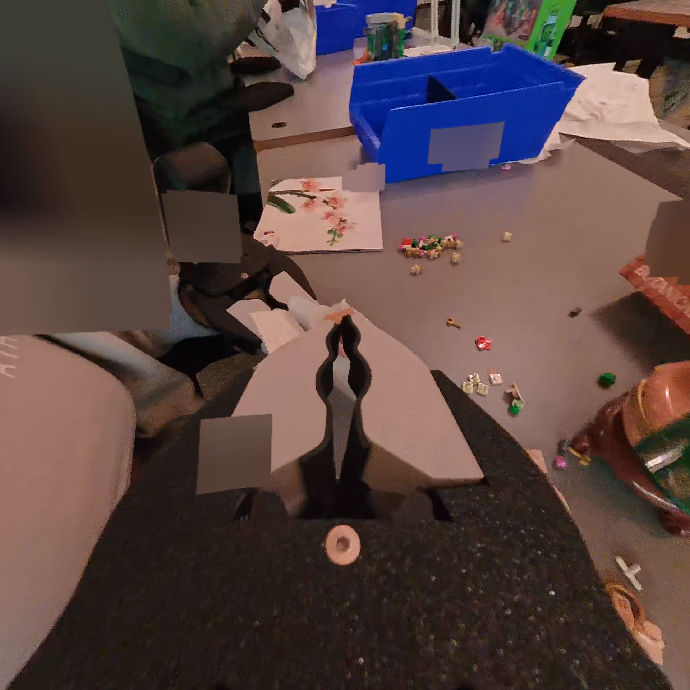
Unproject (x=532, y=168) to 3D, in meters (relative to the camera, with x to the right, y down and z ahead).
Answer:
(0.305, -0.287, 0.471)

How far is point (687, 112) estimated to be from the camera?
86.13 inches

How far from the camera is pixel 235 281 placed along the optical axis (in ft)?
0.790

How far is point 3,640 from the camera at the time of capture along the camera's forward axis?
12.3cm

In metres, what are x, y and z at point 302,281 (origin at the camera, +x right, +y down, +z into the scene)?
(-0.038, -0.057, 0.257)

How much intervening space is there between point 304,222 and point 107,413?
0.326 meters

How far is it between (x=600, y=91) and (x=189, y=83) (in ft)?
3.013

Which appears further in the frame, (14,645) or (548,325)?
(548,325)

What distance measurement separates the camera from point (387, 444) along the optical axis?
71 millimetres

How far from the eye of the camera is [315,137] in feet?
1.939

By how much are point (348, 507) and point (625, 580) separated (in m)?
0.170

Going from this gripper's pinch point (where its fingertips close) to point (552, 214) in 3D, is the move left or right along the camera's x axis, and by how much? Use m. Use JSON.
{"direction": "right", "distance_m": 0.284}

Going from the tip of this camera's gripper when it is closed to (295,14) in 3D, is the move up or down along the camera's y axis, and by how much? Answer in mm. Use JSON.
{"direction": "up", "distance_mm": 848}

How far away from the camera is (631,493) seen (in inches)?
7.80

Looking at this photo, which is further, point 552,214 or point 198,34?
point 198,34

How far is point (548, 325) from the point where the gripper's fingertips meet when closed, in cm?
24.8

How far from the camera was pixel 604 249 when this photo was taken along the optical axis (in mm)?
345

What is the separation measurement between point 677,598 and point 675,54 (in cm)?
234.6

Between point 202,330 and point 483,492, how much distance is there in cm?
30.7

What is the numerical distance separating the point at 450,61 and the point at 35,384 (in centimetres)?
73.2

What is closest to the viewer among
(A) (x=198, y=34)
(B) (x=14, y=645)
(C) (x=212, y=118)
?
(B) (x=14, y=645)

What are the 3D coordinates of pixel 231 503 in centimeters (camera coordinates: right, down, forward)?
(-2.3, 3.2, 5.9)

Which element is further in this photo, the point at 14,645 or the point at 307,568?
the point at 14,645

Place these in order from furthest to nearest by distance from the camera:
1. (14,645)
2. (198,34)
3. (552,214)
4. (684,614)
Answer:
(198,34) > (552,214) > (684,614) > (14,645)

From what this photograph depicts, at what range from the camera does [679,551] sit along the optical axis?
0.178 m

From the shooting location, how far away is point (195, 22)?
622mm

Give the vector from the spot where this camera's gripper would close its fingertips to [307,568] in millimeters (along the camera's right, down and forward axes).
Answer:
(-5, 46, -97)
